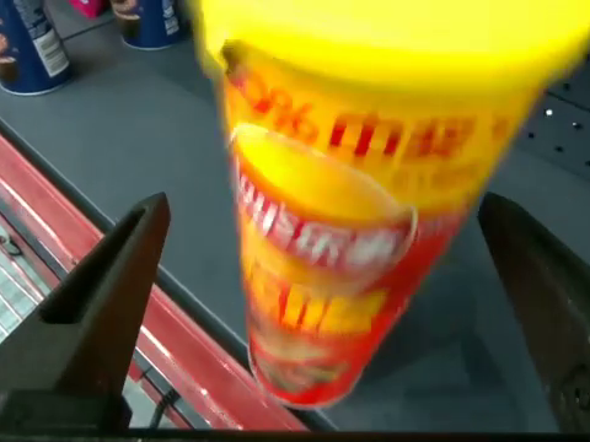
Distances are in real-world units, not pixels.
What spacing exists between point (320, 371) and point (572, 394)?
8.9 centimetres

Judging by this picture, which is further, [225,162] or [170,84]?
[170,84]

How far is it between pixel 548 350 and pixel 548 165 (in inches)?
12.56

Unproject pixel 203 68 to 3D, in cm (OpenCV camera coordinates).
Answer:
(-9.2, -15.4, 40.6)

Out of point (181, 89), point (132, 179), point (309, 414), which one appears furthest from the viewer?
point (181, 89)

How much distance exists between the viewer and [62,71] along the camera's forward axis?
1.196 ft

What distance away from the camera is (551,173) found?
0.346 m

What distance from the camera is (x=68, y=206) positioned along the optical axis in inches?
11.46

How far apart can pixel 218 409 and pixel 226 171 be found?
0.570 ft

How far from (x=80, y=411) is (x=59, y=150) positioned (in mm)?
317

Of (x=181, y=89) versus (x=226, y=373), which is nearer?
(x=226, y=373)

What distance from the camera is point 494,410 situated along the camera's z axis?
8.71 inches

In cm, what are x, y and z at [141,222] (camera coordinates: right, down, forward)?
(-4.0, 0.1, 10.5)

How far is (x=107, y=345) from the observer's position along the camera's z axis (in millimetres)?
82

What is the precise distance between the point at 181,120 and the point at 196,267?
153mm

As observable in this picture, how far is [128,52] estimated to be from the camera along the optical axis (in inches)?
16.29

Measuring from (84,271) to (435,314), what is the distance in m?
0.219

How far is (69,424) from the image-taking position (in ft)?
0.197

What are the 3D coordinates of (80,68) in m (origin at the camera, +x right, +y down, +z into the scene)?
(-0.209, -0.149, 0.392)

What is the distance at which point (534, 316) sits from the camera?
9.5 centimetres

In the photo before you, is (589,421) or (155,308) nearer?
(589,421)

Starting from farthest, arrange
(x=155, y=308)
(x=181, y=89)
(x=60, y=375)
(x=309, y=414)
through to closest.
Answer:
(x=181, y=89)
(x=155, y=308)
(x=309, y=414)
(x=60, y=375)

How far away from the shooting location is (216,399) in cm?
23.1
